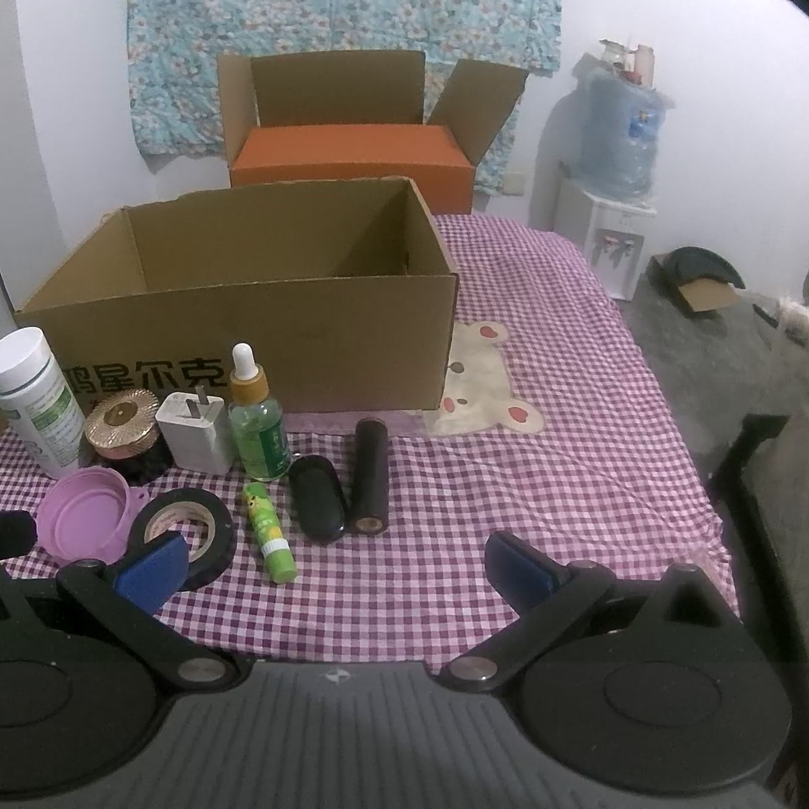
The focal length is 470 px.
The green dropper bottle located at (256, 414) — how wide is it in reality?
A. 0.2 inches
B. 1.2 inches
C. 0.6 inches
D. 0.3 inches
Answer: B
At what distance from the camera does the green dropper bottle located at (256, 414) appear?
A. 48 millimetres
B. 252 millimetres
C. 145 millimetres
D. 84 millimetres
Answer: B
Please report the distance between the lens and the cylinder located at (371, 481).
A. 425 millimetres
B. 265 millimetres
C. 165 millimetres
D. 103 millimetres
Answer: B
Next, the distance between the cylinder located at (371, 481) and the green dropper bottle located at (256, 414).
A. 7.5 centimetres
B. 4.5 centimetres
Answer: A
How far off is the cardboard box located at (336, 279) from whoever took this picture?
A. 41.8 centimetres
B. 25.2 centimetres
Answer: B
